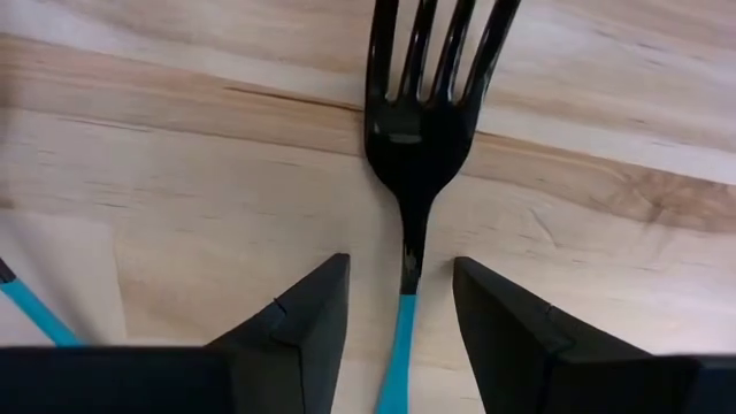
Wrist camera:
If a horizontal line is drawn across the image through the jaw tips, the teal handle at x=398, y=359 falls below it.
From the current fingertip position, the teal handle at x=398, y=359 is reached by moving 0.0 centimetres left, 4.0 centimetres down and 1.0 centimetres forward.
